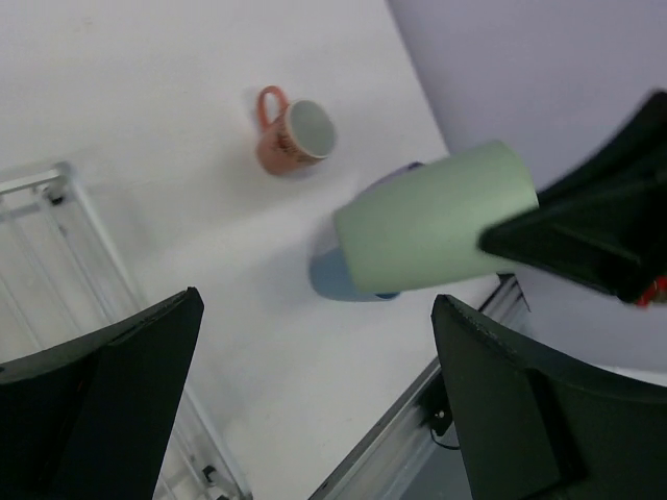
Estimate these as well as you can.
In camera coordinates, the rack has a depth of 13.7 inches.
The mug at [295, 141] sits 16.7 inches from the camera.
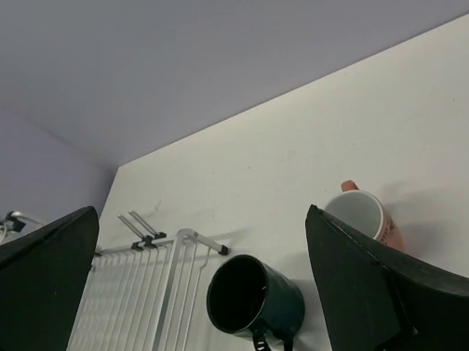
In camera coordinates, the mug at [252, 301] has a depth of 18.7 inches.
The rack at [136, 327] sits 24.7 inches from the camera.
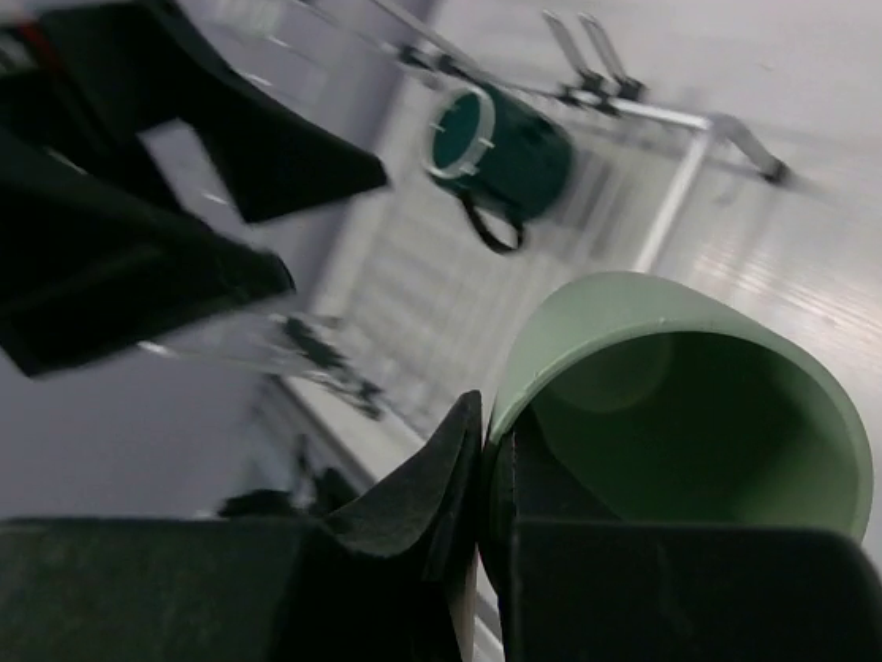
In camera coordinates, the rack has a depth of 25.1 inches.
The mug at [496, 154] sits 16.9 inches from the camera.
